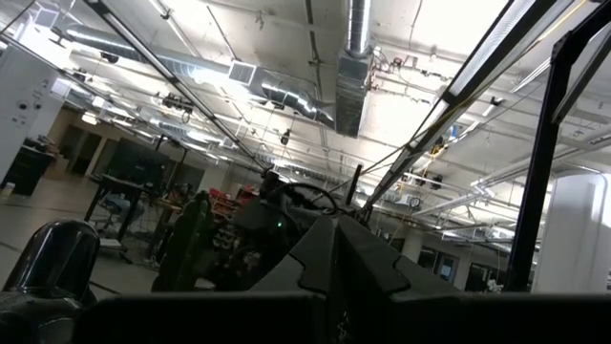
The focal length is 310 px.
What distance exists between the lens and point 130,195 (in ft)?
13.024

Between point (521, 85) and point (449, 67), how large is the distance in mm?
568

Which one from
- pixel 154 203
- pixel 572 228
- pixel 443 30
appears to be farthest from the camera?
pixel 154 203

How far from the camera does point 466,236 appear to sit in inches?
173.58

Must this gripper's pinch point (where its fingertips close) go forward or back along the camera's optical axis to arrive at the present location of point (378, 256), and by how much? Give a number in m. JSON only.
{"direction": "back", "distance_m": 0.036}

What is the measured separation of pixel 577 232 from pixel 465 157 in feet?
4.277

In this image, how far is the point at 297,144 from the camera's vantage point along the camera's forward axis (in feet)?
15.996

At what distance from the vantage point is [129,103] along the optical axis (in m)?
4.809

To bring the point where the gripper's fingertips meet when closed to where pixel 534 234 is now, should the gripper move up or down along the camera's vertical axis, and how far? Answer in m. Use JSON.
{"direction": "down", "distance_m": 0.100}

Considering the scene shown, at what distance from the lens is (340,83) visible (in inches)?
111.39

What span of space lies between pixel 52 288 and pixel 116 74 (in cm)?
535.5

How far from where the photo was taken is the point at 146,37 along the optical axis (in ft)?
12.075

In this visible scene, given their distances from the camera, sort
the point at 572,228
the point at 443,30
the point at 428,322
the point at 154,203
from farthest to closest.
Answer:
the point at 154,203
the point at 572,228
the point at 443,30
the point at 428,322

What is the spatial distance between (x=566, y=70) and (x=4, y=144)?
16.895ft

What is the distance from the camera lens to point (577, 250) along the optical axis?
9.724ft

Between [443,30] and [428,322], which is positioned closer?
[428,322]

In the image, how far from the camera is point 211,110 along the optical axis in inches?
191.78

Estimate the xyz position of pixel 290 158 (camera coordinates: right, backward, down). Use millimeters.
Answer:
(-279, -4889, -277)

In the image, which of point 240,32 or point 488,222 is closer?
point 240,32

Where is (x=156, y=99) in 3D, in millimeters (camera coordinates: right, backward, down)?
(-2376, -4805, -1183)

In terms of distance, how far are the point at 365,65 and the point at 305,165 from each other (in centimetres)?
257.1

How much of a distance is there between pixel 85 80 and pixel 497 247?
21.527 ft

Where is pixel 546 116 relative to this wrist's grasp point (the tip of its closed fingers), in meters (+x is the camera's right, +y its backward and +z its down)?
(0.524, -0.577, -0.153)

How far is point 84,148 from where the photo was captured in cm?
458.2

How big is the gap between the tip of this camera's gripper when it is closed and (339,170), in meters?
4.754

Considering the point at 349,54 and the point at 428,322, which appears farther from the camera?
the point at 349,54

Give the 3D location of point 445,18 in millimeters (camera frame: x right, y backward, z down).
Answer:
(959, -2151, -1100)
